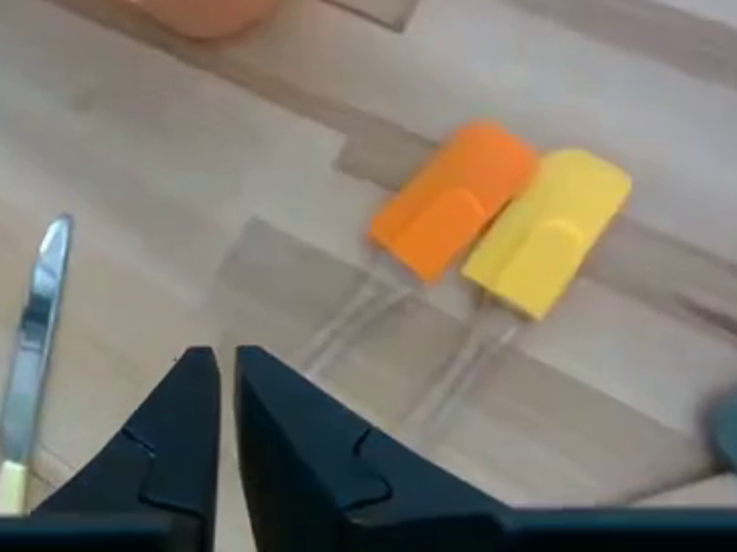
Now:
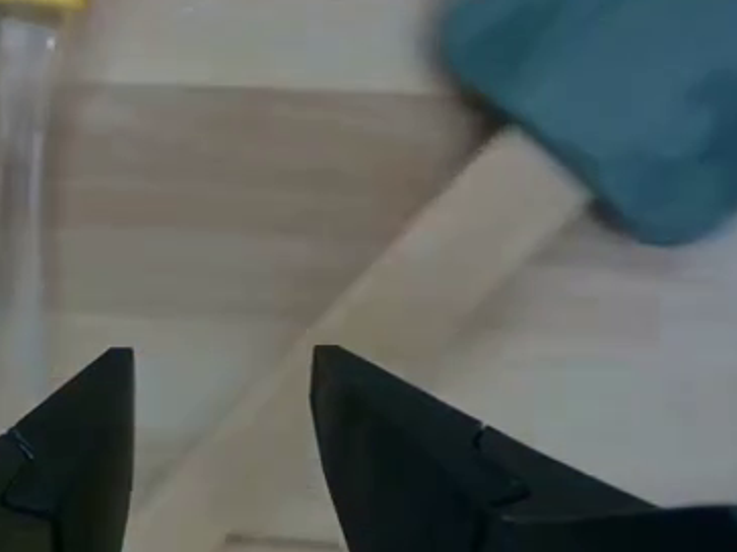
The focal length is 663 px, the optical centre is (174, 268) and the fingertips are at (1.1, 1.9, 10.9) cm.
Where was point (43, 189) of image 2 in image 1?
[473, 382]
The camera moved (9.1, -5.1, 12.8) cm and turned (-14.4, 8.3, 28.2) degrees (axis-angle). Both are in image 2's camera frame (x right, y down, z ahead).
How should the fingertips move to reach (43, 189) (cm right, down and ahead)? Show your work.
Same point in image 1: (473, 382)
Lens distortion: small
Corrected for the turn = (473, 382) rotated by (14.4, -8.3, -28.2) degrees = (348, 93)
Shift in x = 348 - 43 = 305 px
Pixels from centre = 348 - 174 = 174 px
Depth = (focal length * move right - pixels from centre * move ahead) / shift = (663 * 9.1 - 174 * 12.8) / 305 = (6033.3 - 2227.2) / 305 = 3806.1 / 305 = 12.5 cm
Right of the camera = (x - centre x) * depth / focal length = (43 - 174) * 12.5 / 663 = -2.5 cm
Down from the camera = (y - centre y) * depth / focal length = (189 - 268) * 12.5 / 663 = -1.5 cm
Offset = (right, down, depth) - fingertips = (-2.5, -1.5, 12.5) - (1.1, 1.9, 10.9) = (-3.6, -3.4, 1.6) cm
Between the fingers? no
